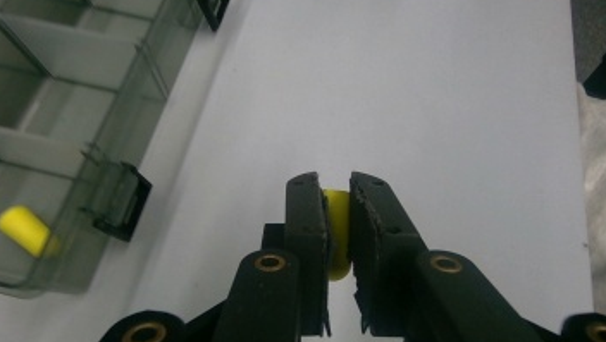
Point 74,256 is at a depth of 13.2 centimeters.
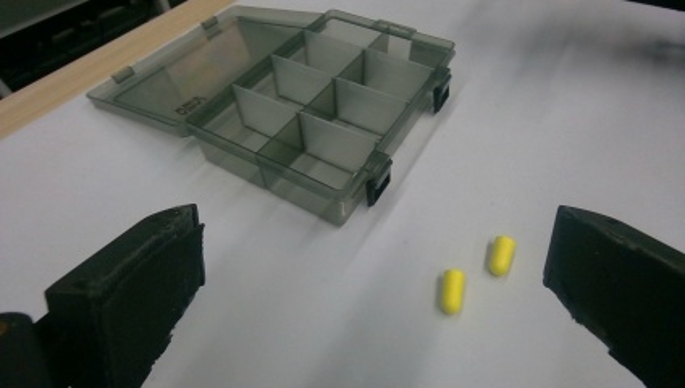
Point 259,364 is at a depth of 19.1 centimeters.
